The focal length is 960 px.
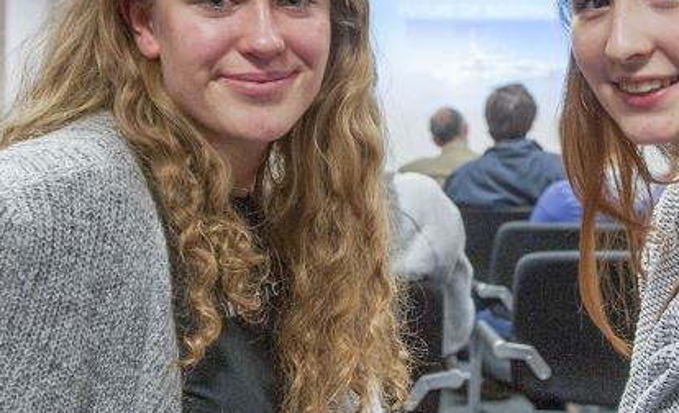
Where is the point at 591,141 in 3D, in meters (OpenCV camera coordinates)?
(0.32, -0.08, 1.20)

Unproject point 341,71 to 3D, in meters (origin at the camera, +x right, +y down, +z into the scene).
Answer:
(0.00, -0.17, 1.18)

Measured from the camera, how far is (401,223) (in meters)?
2.16

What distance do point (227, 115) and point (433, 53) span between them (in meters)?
7.82

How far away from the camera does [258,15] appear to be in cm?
98

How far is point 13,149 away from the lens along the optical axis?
83 centimetres

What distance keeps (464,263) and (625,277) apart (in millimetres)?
698

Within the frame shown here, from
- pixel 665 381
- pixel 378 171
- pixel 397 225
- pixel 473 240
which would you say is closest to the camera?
pixel 665 381

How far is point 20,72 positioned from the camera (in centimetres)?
113

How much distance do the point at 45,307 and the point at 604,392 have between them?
5.12ft

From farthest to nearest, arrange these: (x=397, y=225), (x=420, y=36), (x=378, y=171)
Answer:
1. (x=420, y=36)
2. (x=397, y=225)
3. (x=378, y=171)

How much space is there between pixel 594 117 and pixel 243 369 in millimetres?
537

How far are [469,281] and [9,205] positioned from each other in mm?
1860

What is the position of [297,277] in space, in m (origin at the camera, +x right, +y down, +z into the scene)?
(-0.05, 0.08, 1.12)

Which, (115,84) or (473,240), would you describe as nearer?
(115,84)

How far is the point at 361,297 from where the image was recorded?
45.8 inches

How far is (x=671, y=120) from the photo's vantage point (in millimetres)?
904

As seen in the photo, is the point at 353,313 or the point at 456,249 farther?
the point at 456,249

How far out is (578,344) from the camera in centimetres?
205

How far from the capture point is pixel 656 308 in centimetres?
100

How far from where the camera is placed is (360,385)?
3.67 feet

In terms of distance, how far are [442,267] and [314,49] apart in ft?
4.23
